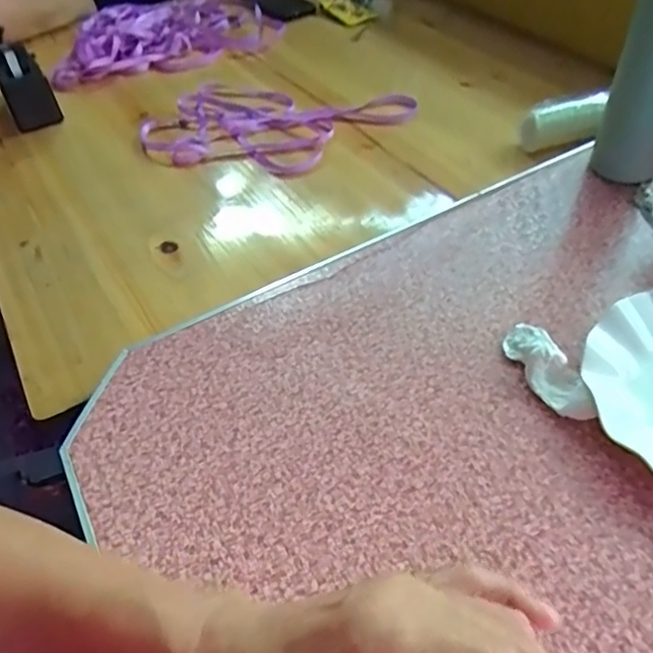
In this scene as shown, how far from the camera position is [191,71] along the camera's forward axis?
34.57 inches

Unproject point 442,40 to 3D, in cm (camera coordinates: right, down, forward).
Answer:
(19.6, -48.2, 95.5)

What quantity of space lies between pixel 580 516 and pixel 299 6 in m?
0.900

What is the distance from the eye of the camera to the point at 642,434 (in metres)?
0.382

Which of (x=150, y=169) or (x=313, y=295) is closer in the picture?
(x=313, y=295)

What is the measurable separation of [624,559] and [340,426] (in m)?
0.193

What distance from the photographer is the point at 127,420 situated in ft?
1.395

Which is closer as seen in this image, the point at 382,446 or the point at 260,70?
the point at 382,446

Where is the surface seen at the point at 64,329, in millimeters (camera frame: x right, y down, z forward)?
(-248, 3, 537)

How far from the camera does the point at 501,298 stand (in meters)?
0.484

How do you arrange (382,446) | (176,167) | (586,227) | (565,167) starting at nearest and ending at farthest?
(382,446) < (586,227) < (565,167) < (176,167)

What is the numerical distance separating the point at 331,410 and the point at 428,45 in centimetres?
77.8

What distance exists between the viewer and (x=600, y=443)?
386 mm

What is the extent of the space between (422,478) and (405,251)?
224mm

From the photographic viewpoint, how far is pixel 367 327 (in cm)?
47.2

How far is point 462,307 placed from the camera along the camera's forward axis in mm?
480

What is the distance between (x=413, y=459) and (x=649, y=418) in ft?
0.539

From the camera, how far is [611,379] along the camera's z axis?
407 millimetres

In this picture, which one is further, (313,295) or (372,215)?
(372,215)

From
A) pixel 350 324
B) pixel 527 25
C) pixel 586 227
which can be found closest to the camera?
pixel 350 324

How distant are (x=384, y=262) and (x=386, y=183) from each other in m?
0.206

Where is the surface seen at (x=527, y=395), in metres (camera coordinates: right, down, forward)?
(0.147, 0.050, 0.415)

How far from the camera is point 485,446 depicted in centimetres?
39.2
